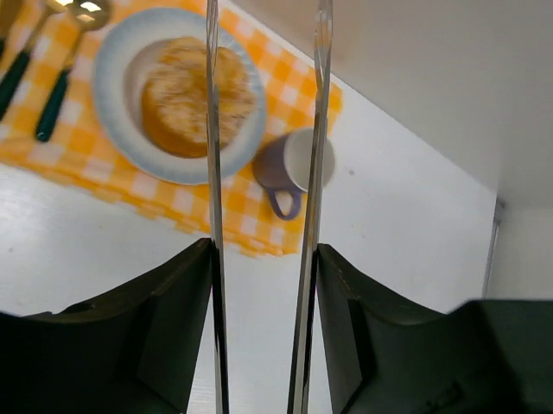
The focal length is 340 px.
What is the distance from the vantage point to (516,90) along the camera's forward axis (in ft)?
1.56

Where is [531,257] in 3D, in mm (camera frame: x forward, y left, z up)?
(885, -673, -125)

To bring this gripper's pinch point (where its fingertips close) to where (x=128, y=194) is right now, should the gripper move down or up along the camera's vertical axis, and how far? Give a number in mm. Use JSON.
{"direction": "up", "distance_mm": 35}

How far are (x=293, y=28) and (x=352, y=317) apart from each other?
1.670ft

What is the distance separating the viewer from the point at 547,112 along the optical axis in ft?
1.63

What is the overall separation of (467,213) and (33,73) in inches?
34.37

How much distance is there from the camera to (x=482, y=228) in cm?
86.5

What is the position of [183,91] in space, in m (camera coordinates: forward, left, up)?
(0.388, 0.107, 0.136)

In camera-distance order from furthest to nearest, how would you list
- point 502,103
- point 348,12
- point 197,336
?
point 502,103
point 348,12
point 197,336

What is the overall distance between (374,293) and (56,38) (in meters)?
0.41

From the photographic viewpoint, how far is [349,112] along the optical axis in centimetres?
59.1

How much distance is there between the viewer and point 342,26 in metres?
0.46

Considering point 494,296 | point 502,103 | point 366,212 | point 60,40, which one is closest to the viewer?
point 60,40

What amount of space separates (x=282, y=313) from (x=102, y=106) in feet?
1.21

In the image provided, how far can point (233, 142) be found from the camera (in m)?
0.43

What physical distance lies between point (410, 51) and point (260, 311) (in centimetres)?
42.8

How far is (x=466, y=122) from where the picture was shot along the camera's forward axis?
0.58 m

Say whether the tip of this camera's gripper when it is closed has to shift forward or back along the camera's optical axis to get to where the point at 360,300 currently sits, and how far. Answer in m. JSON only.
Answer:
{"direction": "back", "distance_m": 0.067}

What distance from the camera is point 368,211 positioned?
62.4 centimetres

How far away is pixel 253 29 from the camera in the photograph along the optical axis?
48.0 centimetres

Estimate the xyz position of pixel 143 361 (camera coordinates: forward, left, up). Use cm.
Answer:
(7.3, 2.9, -3.3)

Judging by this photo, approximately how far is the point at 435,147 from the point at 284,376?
1.745 feet

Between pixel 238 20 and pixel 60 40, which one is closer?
pixel 60 40

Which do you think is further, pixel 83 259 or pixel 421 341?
pixel 83 259

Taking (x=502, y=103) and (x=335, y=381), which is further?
(x=502, y=103)

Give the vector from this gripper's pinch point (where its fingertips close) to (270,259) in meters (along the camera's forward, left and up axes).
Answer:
(0.355, 0.002, -0.056)

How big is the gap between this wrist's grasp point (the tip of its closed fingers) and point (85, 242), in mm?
300
